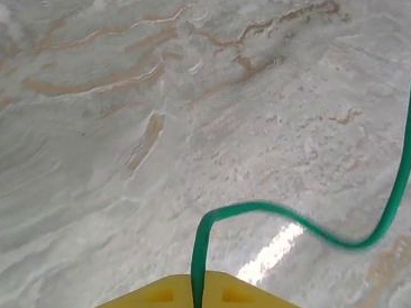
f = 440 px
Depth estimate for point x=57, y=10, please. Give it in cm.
Around 16.0 cm
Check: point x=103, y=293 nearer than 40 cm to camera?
Yep
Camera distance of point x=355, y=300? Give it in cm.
Around 19.5 cm
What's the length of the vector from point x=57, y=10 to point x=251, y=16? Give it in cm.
Around 7.8 cm
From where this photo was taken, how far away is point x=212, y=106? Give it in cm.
Around 17.7 cm
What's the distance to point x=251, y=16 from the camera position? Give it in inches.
Around 7.2 in
